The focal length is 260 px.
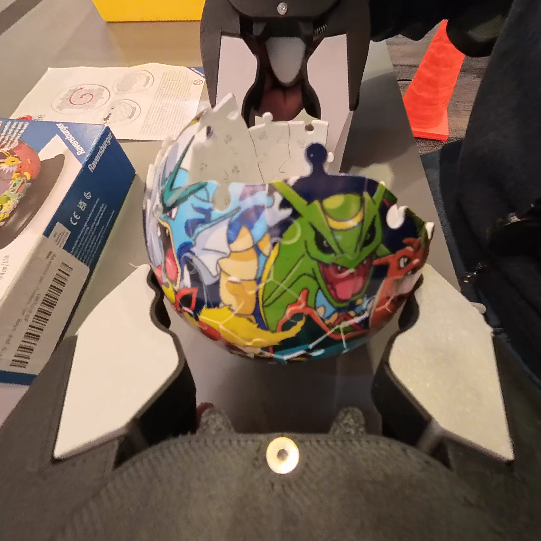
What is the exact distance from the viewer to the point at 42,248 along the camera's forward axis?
0.553 feet

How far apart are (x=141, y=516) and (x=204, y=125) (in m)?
0.092

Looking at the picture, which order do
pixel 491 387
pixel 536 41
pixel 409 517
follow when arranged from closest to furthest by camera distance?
pixel 409 517
pixel 491 387
pixel 536 41

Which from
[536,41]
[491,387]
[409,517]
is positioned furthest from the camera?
[536,41]

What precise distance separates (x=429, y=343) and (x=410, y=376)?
0.015 meters

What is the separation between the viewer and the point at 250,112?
0.612ft

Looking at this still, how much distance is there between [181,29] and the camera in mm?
405

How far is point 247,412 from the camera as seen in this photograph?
155 millimetres

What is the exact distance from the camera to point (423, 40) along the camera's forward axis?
5.753 feet

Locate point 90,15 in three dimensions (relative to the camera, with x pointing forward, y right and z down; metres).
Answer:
(0.444, -0.285, -0.410)

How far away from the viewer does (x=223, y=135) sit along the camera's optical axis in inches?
4.86

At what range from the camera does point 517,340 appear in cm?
18.6

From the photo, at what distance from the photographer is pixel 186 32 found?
0.401 metres

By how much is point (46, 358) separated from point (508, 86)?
0.362m

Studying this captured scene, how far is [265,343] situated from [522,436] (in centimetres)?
6.5

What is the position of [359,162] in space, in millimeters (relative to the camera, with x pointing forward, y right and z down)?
(252, 89, -106)

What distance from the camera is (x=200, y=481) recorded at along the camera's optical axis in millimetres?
46

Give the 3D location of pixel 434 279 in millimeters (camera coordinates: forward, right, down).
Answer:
(100, 66, 4)

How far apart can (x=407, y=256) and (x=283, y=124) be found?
11.2 centimetres

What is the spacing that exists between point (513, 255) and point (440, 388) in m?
0.175

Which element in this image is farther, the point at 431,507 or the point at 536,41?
the point at 536,41

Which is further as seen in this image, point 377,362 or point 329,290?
point 377,362
